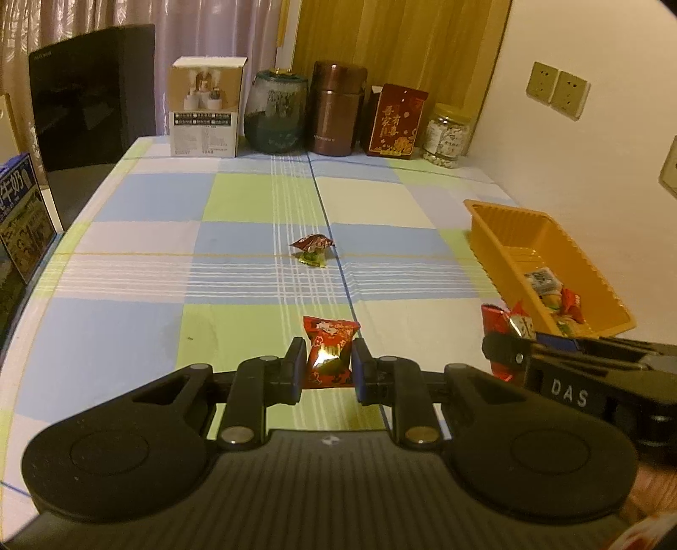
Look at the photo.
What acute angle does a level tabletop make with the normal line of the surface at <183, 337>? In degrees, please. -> 90
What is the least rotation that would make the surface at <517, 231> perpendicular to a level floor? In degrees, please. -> 16
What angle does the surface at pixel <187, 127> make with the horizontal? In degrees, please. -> 89
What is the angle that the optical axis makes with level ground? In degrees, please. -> 43
